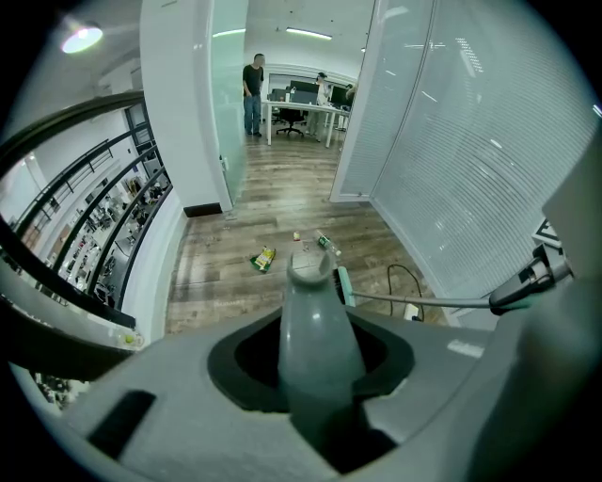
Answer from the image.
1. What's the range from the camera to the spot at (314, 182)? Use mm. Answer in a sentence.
The spot at (314, 182) is at a depth of 1525 mm.
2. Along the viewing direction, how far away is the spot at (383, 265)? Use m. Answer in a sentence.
The depth of the spot at (383, 265) is 0.906 m.
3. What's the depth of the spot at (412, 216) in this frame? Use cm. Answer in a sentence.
The z-distance from the camera to the spot at (412, 216) is 97.1 cm.
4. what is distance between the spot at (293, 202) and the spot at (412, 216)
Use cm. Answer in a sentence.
The distance from the spot at (293, 202) to the spot at (412, 216) is 99.8 cm.
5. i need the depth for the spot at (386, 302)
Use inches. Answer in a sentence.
Measured from the camera, the spot at (386, 302) is 29.0 in away.
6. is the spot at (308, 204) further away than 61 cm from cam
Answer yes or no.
yes
